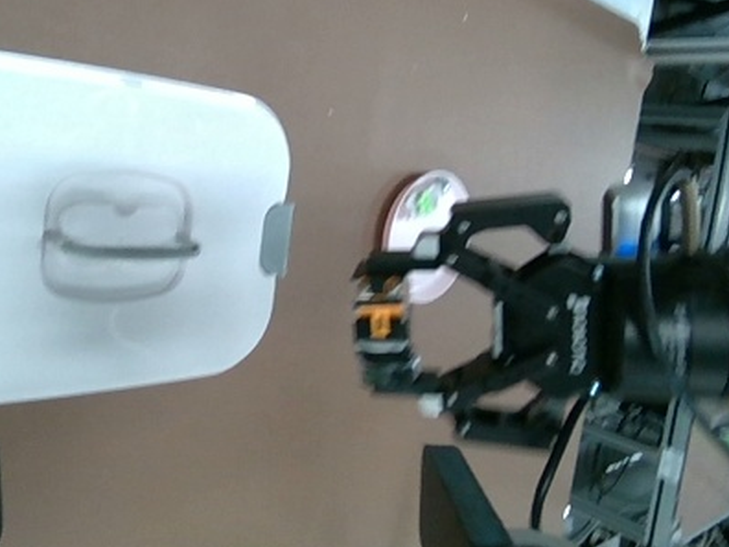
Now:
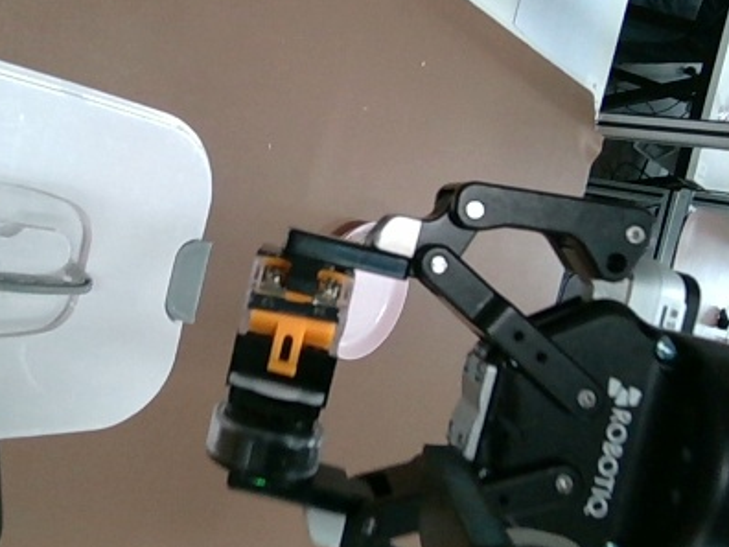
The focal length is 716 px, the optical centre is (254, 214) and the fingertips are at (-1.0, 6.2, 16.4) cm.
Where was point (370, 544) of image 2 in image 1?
[458, 406]
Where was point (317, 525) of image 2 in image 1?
[426, 401]
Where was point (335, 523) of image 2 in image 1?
[436, 398]
